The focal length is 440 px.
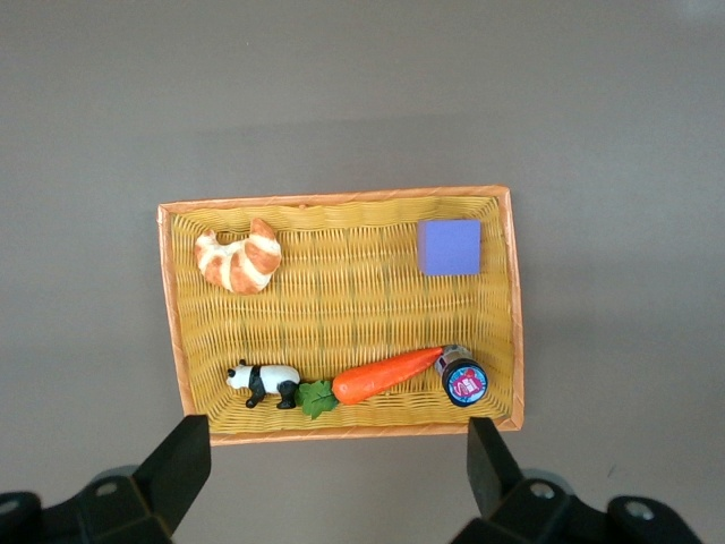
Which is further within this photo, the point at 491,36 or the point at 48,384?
the point at 48,384

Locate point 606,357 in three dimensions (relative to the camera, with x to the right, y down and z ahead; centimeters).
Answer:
(31.4, 10.5, 56.9)

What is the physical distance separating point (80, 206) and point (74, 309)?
0.13 metres

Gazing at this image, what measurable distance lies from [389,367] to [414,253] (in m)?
0.14

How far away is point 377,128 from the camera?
54.0 cm

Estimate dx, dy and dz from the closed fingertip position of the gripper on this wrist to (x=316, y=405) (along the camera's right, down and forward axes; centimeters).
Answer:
(-4.9, 9.2, 36.4)

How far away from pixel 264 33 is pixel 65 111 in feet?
0.86

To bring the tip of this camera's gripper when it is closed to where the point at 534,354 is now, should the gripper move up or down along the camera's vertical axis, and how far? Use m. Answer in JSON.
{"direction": "down", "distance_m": 0.038}

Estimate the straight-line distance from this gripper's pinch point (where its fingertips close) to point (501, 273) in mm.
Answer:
386

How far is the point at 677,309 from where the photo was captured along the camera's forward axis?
0.56 meters

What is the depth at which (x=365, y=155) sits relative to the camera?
54.3cm

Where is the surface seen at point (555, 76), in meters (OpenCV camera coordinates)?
(0.233, -0.246, 0.535)

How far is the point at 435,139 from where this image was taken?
1.776 ft

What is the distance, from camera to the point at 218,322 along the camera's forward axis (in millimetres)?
550

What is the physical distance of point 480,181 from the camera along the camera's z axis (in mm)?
546

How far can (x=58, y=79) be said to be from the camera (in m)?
0.53

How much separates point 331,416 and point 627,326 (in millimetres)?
396

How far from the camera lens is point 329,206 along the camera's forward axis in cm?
49.8

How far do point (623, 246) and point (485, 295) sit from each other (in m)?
0.19

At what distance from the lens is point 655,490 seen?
0.59 meters

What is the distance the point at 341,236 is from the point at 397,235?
6.9 cm

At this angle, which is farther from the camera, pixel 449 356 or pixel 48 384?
pixel 48 384

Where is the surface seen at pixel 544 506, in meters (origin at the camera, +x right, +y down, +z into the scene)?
(0.041, 0.052, 0.099)

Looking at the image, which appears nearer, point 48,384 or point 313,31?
point 313,31

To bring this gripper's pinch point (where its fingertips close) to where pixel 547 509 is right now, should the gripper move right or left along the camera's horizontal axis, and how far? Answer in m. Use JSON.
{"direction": "right", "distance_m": 0.051}
